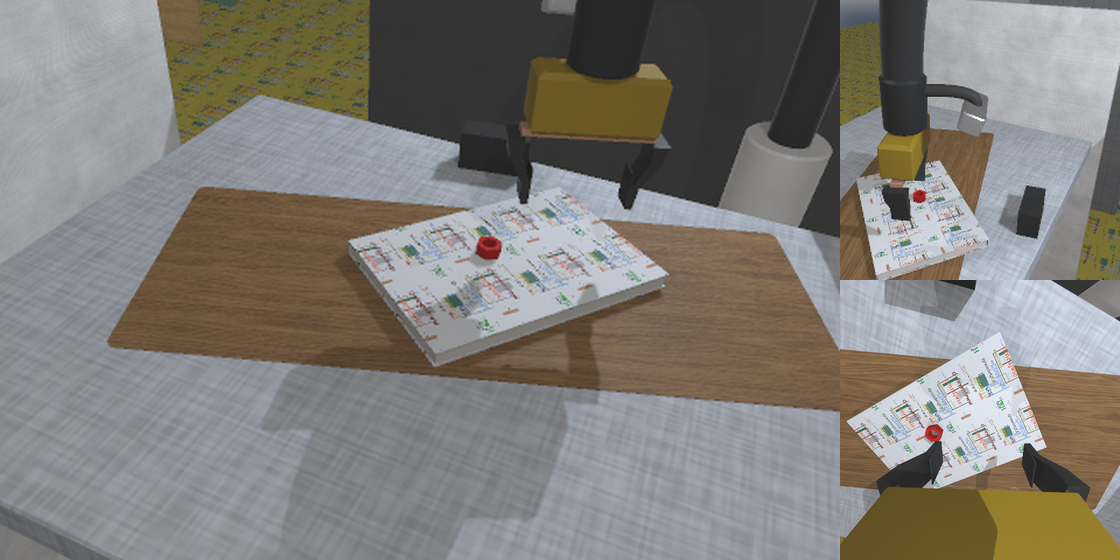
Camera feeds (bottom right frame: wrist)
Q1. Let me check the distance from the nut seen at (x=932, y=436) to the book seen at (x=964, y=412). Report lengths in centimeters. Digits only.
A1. 5

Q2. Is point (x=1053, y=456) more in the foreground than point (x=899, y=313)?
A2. nope

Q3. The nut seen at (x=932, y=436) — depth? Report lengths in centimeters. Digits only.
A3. 19

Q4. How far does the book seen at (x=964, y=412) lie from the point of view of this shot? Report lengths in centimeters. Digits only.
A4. 18

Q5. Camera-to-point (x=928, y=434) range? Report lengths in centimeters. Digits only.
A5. 18

